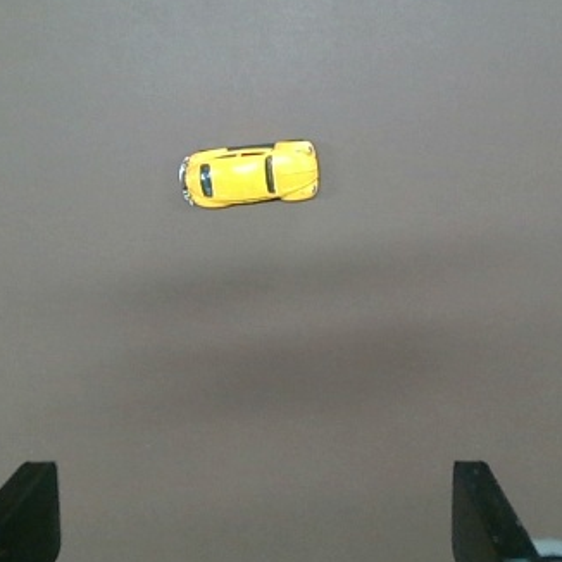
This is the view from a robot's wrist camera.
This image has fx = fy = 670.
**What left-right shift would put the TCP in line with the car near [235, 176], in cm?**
4.1 cm left.

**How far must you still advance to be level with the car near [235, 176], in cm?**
36.3 cm.

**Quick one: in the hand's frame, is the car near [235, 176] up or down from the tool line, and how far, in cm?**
6.4 cm up.

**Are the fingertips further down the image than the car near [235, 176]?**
Yes.

